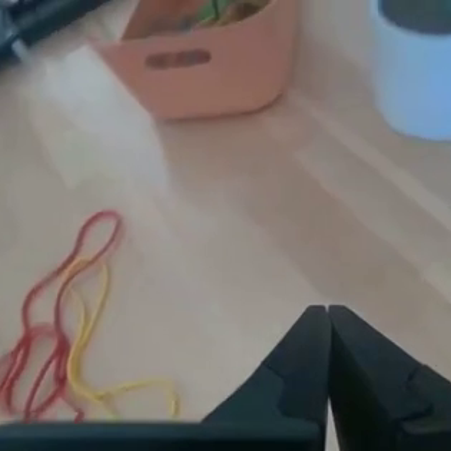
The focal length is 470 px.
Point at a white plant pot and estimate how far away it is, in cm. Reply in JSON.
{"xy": [447, 76], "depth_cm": 26.4}
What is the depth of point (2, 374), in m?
0.280
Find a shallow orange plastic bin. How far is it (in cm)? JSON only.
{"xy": [202, 72], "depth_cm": 31.9}
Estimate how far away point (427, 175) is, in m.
0.291
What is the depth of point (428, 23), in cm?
26.9
